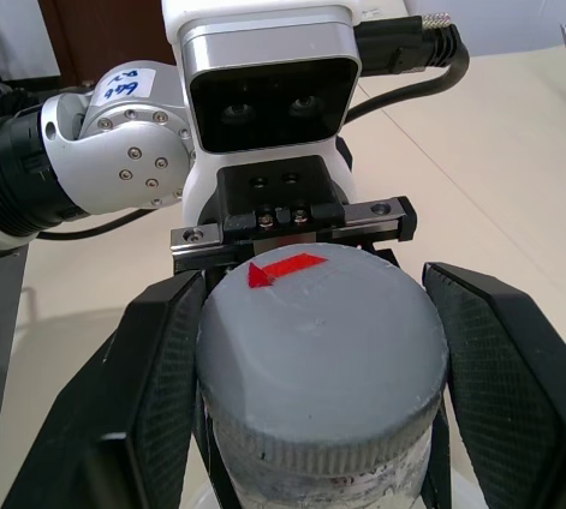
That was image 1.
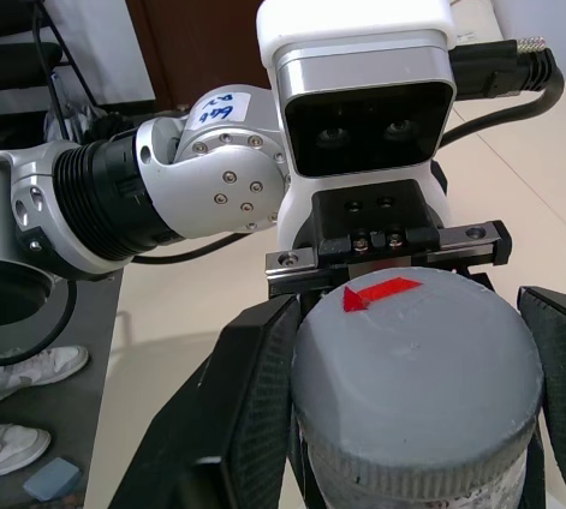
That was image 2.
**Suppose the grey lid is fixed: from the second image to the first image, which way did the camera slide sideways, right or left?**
right

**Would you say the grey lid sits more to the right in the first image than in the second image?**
no

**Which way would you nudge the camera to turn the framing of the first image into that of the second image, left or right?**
left

